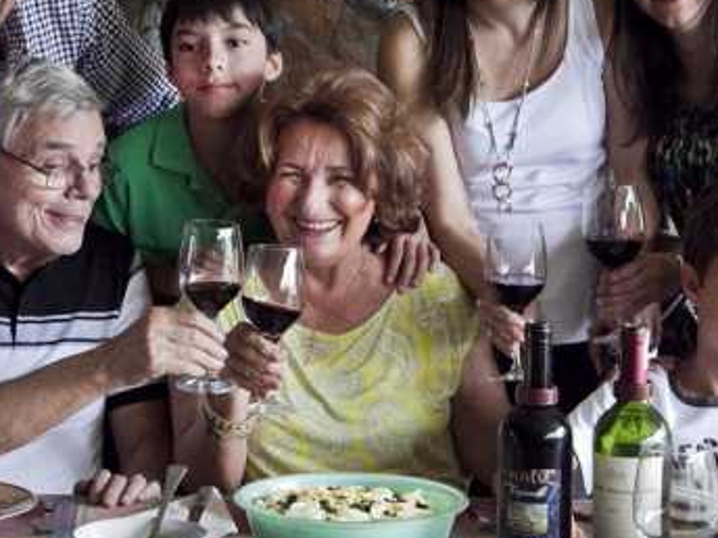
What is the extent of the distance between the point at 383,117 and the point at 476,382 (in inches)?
16.1

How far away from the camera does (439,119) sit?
281 cm

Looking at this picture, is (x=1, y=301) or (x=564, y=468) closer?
(x=564, y=468)

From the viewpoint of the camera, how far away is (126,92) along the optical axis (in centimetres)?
321

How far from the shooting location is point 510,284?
2.20m

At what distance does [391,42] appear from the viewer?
2.88 meters

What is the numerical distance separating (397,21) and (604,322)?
0.62 metres

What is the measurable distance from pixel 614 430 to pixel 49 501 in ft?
2.63

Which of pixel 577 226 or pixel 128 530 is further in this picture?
pixel 577 226

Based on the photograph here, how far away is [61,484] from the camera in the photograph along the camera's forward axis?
2.56 metres

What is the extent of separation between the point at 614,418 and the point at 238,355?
0.72m

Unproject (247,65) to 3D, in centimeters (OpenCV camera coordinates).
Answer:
(-19, -34, 292)

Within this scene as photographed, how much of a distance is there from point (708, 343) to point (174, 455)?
79cm

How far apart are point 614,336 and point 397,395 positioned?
0.32m

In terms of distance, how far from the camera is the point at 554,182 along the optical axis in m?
2.81

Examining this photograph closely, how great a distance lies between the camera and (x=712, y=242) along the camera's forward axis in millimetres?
2372

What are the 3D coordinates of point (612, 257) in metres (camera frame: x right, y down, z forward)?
(0.36, -0.02, 2.48)

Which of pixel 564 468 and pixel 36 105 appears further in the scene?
pixel 36 105

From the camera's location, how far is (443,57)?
2834 mm

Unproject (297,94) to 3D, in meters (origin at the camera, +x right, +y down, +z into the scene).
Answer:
(-0.09, -0.26, 2.54)

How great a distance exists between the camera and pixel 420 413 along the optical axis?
2.52 metres
